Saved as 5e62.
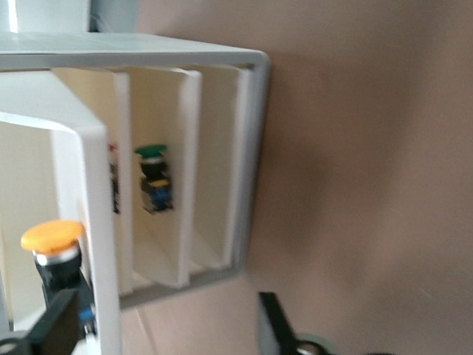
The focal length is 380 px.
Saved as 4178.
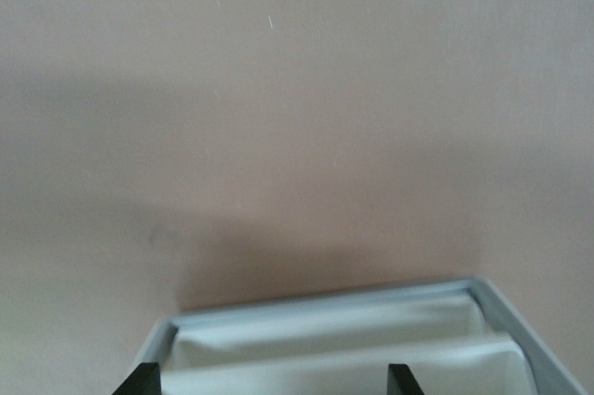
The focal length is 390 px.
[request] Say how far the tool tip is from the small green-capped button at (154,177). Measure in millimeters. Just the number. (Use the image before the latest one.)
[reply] 287
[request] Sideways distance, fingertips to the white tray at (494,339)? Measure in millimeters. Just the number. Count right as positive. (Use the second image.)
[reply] 142
